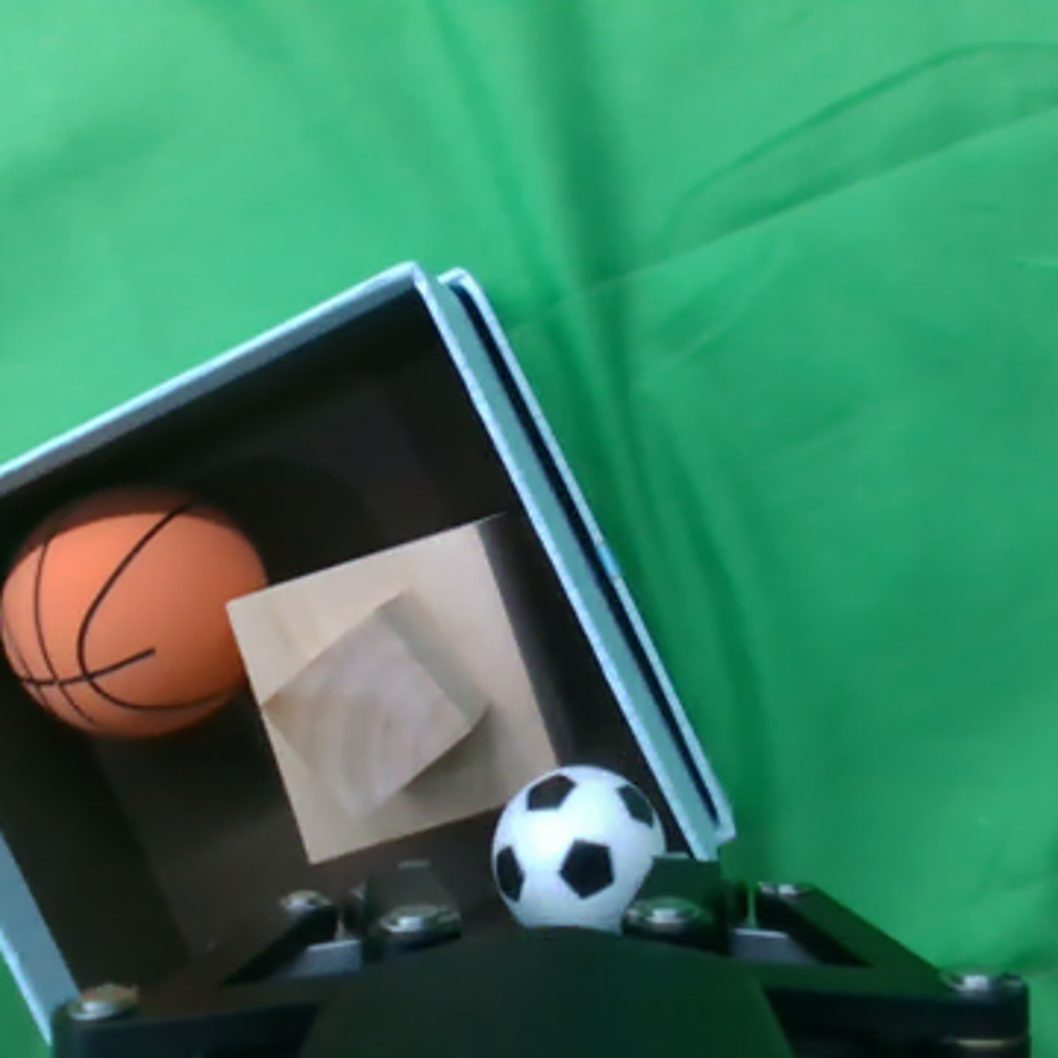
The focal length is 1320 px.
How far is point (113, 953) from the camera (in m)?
0.321
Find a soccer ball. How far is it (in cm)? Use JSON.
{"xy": [577, 841], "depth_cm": 25.4}
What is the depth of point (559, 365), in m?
0.341
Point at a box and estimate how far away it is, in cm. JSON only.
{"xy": [357, 427], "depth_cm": 34.5}
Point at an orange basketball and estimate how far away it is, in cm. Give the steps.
Pixel: (133, 568)
Edges: (104, 732), (154, 487)
Size in the image = sqrt((154 - 104)^2 + (732 - 487)^2) = 250 px
Actual size: about 5.6 cm
Depth = focal length * actual size / size in the image = 1320 * 5.6 / 250 = 29.6 cm
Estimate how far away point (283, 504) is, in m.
0.347
